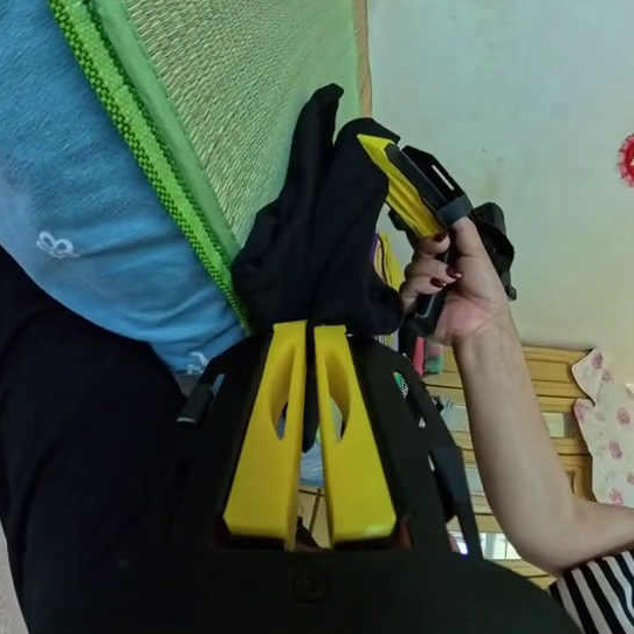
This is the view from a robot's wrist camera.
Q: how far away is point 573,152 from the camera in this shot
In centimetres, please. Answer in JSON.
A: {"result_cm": 109.5}
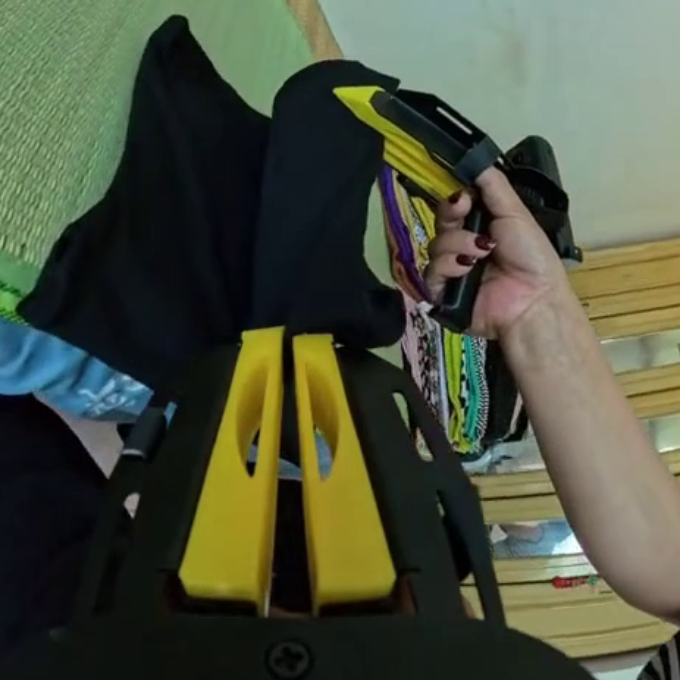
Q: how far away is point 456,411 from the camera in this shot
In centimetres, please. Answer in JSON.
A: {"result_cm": 123.2}
